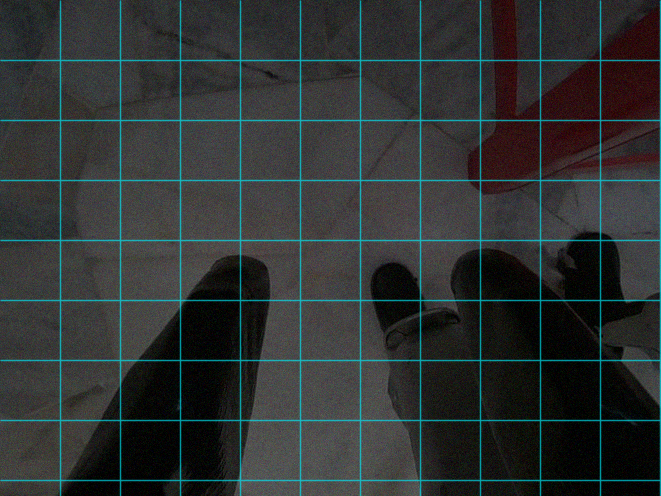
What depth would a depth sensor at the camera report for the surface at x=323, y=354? 65.0 cm
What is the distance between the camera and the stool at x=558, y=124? 39.1 cm
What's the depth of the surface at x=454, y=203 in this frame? 63.1 cm
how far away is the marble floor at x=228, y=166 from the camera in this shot 64.5 cm
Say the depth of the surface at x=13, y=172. 66.6 cm
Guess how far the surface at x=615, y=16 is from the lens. 60.0 cm
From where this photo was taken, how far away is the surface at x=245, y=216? 64.8 cm
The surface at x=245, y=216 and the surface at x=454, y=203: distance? 32.0 cm
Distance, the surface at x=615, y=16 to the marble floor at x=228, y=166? 60.6 cm
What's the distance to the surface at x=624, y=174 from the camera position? 61.5 cm
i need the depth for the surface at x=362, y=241 64.1 cm
